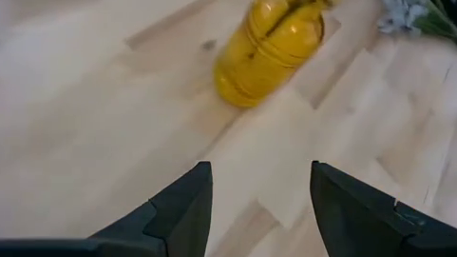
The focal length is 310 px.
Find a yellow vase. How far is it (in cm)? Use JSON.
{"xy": [274, 43], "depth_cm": 22.8}
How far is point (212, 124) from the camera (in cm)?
27.8
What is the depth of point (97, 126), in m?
0.23
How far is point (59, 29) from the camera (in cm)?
25.3
